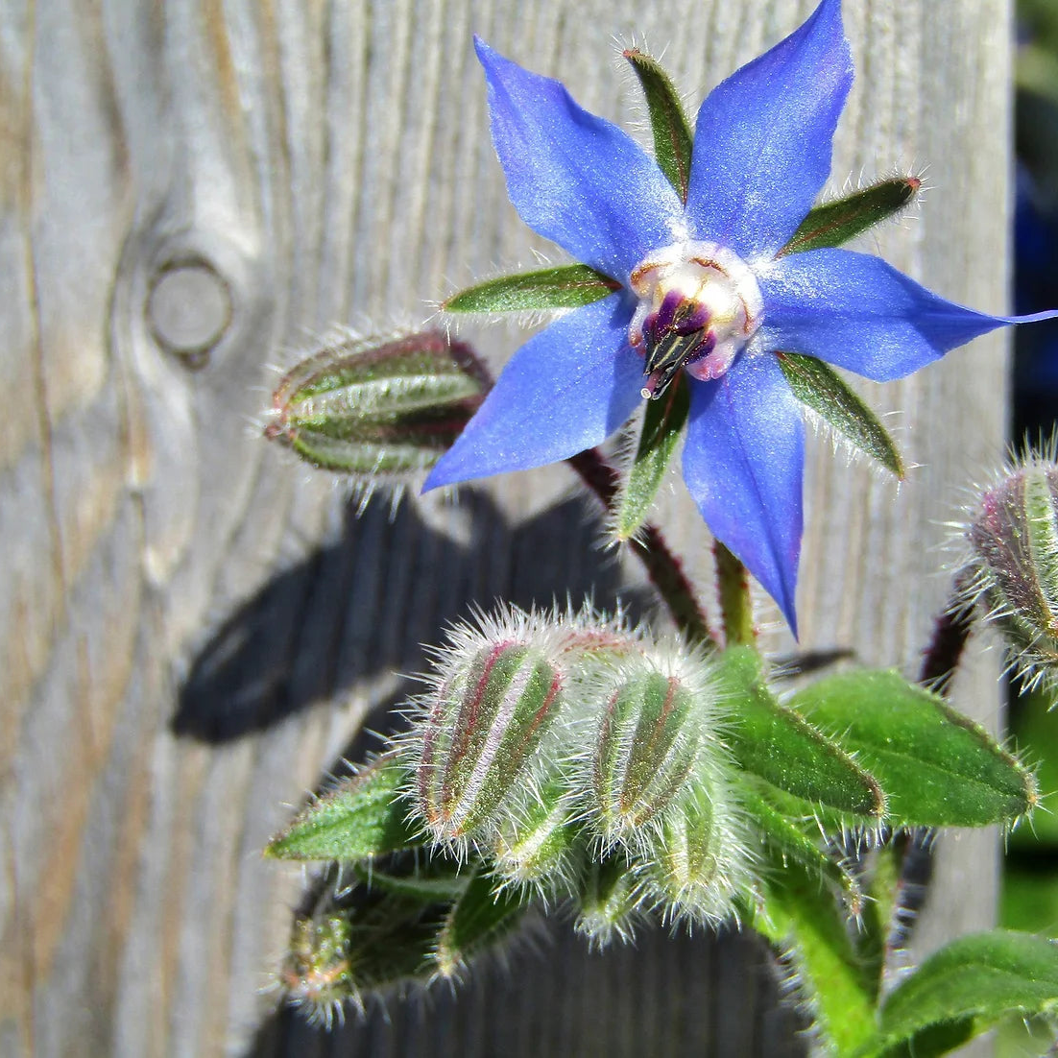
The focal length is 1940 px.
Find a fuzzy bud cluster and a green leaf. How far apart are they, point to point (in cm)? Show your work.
Fuzzy bud cluster: at (580, 767), depth: about 9.9 cm
Green leaf: at (997, 985), depth: about 9.9 cm
Gap in the image plane: about 2.4 cm
Depth gap = 9.9 - 9.9 = 0.0 cm
Straight-line distance = sqrt(gap in the image plane^2 + depth gap^2) = sqrt(2.4^2 + 0.0^2) = 2.4 cm
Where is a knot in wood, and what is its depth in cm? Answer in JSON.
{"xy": [188, 310], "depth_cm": 12.5}
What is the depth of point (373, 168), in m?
0.12
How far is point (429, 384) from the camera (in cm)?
10.6
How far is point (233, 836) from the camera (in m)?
0.12
